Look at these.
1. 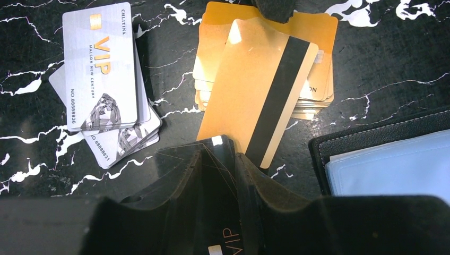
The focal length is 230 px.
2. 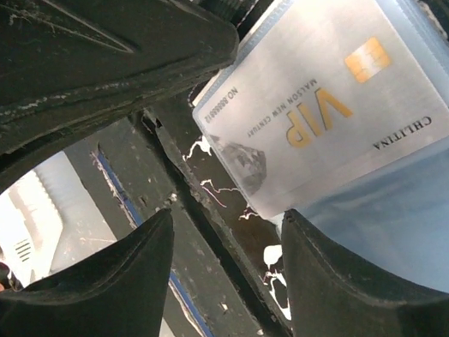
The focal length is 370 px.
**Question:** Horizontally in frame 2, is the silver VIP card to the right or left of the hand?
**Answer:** Right.

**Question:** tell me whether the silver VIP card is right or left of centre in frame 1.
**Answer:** Left.

